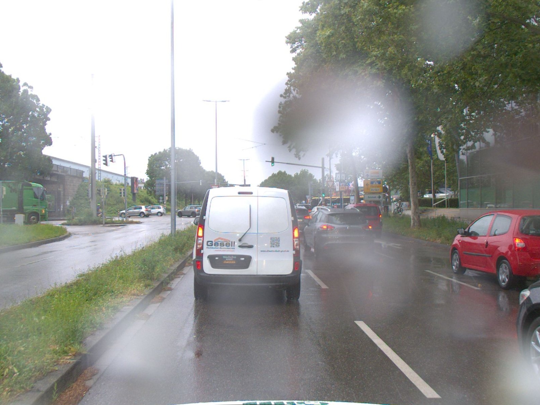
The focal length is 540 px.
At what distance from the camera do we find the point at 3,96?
28.2 metres

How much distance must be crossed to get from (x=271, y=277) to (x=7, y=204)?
46325mm

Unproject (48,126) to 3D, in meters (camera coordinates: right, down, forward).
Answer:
(-12.41, -4.04, 30.16)

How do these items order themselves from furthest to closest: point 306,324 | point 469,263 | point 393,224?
point 393,224, point 469,263, point 306,324

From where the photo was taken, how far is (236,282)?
821cm

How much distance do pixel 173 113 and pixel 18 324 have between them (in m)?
13.3

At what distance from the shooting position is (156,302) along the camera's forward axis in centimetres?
843

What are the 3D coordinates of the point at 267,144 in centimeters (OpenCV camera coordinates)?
(-4, -84, 826)

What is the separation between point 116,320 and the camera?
21.5 ft

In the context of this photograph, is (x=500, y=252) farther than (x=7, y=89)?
No

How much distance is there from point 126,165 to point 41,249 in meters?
30.3

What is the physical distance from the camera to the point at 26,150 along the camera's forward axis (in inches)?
1142

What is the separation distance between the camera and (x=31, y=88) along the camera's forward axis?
28.6m

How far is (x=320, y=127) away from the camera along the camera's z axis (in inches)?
1717

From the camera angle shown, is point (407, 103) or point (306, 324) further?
point (407, 103)

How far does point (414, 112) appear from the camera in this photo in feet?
86.8

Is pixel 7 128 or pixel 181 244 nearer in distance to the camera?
pixel 181 244

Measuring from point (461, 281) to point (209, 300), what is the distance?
5.72 m

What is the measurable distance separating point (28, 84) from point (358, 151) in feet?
76.6

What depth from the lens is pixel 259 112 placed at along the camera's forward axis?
27.3 feet

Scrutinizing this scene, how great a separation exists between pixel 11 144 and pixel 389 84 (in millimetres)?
19346

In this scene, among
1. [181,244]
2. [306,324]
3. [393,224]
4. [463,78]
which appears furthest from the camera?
[393,224]

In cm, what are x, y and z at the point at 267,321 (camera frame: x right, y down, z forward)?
(-3, 171, 824)
